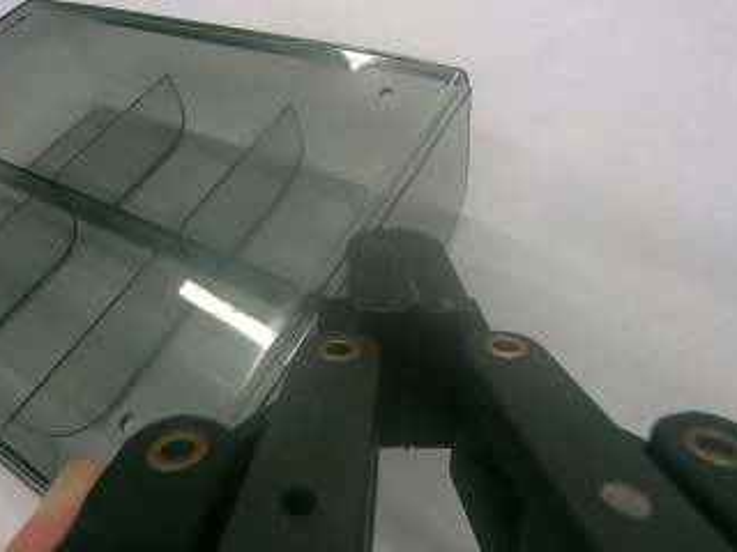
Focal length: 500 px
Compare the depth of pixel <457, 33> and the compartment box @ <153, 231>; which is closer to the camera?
the compartment box @ <153, 231>
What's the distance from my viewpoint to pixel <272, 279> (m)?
0.147m
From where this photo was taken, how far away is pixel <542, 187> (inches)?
6.5in
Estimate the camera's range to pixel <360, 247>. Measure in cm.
9.8cm
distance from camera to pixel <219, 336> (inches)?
5.3in
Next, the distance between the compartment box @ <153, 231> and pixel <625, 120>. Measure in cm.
16.9cm
